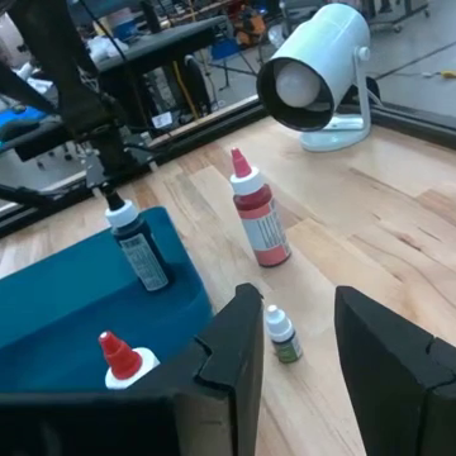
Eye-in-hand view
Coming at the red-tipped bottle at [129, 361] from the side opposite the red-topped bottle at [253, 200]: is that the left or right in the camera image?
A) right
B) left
B
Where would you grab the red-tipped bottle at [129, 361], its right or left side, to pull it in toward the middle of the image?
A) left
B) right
B
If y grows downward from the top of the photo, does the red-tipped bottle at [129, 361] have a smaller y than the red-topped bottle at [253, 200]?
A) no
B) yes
A
